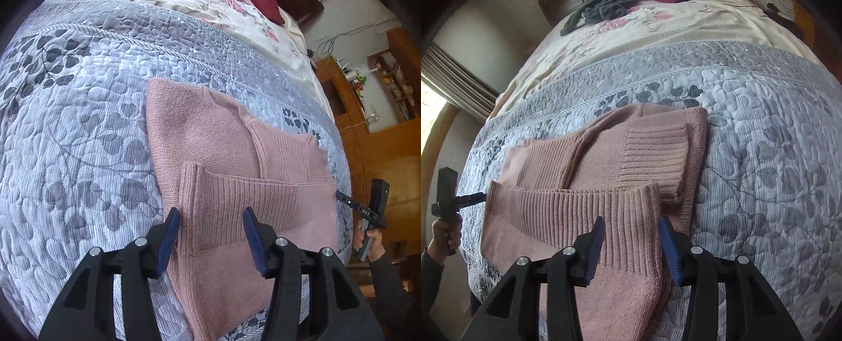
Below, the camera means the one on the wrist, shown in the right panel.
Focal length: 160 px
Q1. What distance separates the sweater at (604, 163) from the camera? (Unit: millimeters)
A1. 206 mm

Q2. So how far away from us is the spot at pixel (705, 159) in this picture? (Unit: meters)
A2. 0.159 m

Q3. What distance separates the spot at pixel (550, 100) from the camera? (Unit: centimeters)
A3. 41.7 cm

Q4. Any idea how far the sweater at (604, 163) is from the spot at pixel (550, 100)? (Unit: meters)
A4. 0.374 m

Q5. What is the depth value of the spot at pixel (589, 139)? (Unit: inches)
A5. 9.3 in

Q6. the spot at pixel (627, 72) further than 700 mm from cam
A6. No

